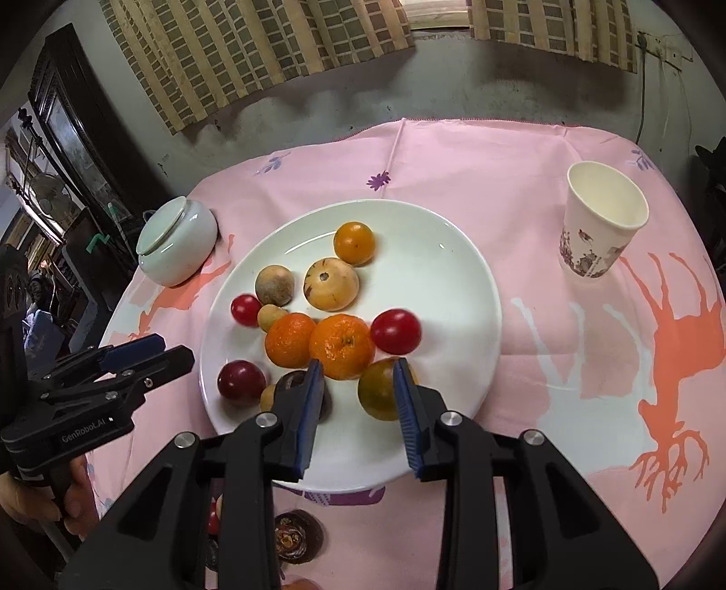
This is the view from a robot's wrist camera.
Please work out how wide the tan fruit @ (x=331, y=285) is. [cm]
~4.5 centimetres.

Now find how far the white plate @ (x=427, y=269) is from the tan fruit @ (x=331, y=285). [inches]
~3.2 inches.

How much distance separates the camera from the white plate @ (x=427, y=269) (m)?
~0.233 metres.

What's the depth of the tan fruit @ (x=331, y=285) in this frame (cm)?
~22.0 centimetres.

